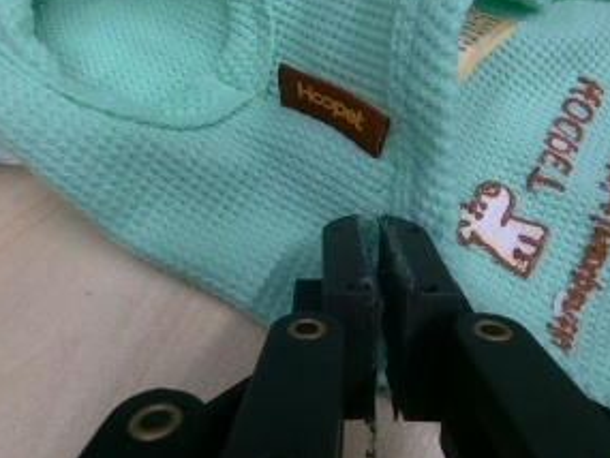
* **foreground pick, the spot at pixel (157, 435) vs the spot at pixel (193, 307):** spot at pixel (157, 435)
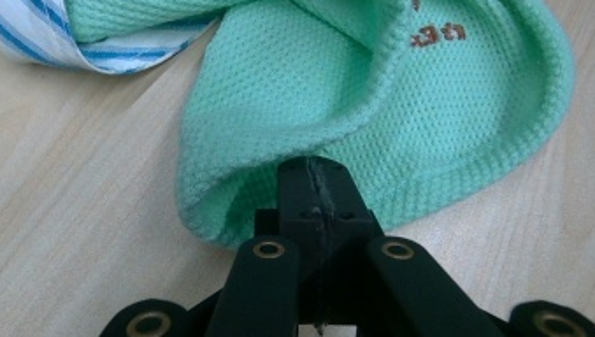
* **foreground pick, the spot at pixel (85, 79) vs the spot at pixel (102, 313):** spot at pixel (102, 313)
